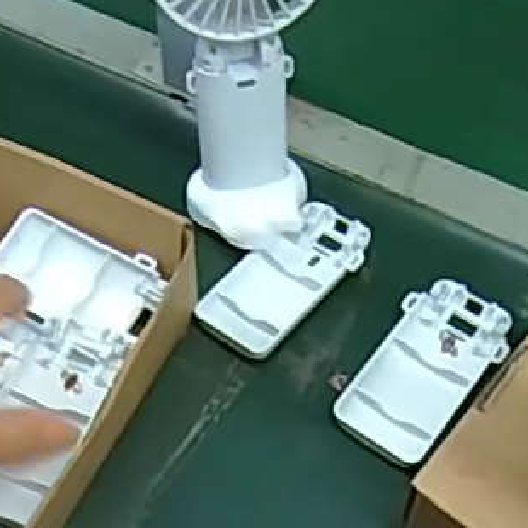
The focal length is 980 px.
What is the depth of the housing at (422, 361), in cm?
46.3
